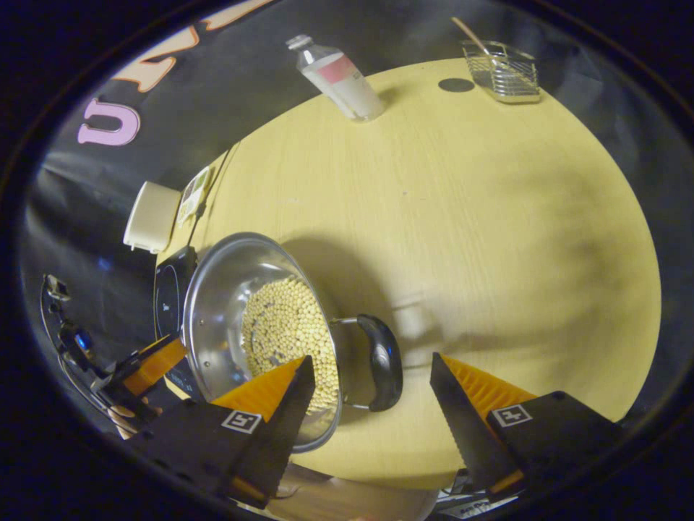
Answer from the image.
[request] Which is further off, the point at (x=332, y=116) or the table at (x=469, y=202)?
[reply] the point at (x=332, y=116)
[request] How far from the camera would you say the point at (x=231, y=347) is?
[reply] 30.0 centimeters
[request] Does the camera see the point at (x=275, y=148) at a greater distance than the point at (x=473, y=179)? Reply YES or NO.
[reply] YES
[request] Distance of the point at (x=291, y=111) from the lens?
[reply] 41.5 centimeters
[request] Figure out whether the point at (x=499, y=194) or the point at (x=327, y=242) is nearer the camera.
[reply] the point at (x=499, y=194)
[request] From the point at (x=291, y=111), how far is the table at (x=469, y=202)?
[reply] 46.1 centimeters
